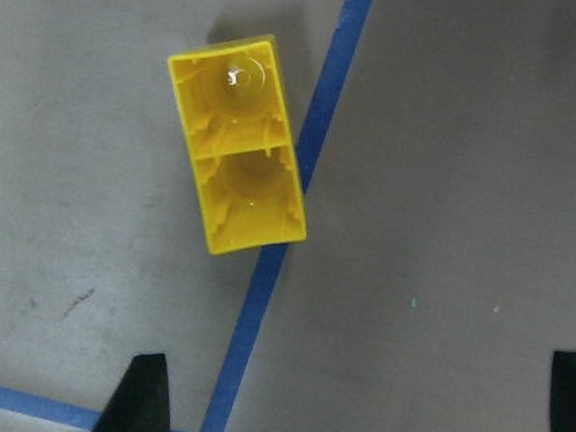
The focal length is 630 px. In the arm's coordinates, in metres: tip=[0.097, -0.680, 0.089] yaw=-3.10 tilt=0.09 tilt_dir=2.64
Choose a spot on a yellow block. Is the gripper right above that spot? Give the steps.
Yellow block: at (227, 84)
Where the gripper would land: (326, 235)
Error right in the picture ≈ -0.037 m
Error up in the picture ≈ 0.065 m
Picture right, in the arm's axes = (cos(yaw), sin(yaw)) = (cos(-3.10), sin(-3.10)) = (-0.999, -0.042)
Picture up, in the arm's axes = (-sin(yaw), cos(yaw)) = (0.042, -0.999)
Move = error right × picture right + error up × picture up = -0.037 × (-0.999, -0.042) + 0.065 × (0.042, -0.999) = (0.040, -0.063) m
Goal = tip + move = (0.097, -0.680) + (0.040, -0.063) = (0.137, -0.743) m
Distance to move = √(0.040² + (-0.063)²) = 0.075 m
Lined up (within 0.02 m)? 0.075 ≥ 0.02, so no
